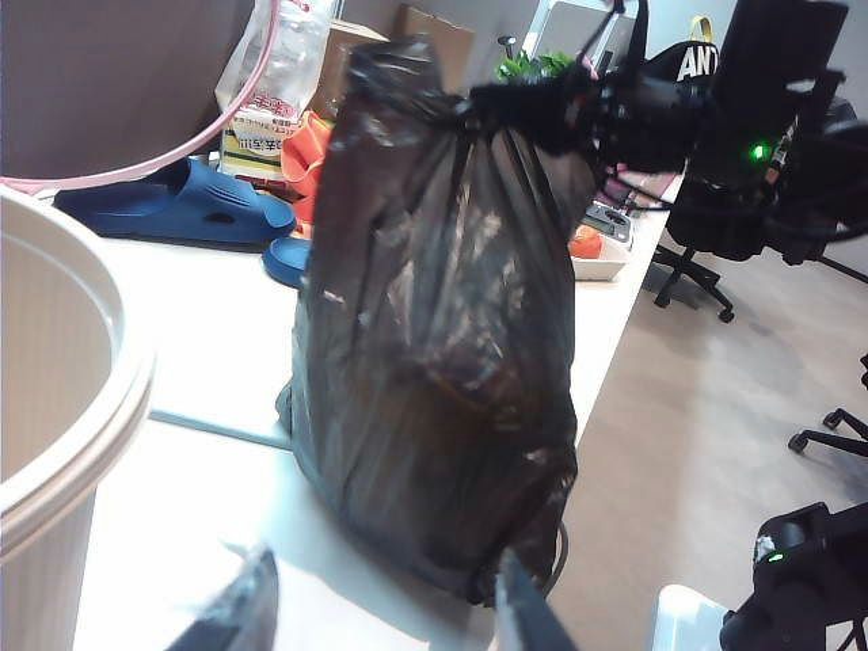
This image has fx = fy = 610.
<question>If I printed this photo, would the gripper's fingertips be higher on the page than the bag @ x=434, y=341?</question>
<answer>No.</answer>
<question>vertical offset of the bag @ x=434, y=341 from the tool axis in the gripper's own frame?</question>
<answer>Down 11.2 cm.</answer>
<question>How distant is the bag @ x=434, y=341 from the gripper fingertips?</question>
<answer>28.6 cm.</answer>
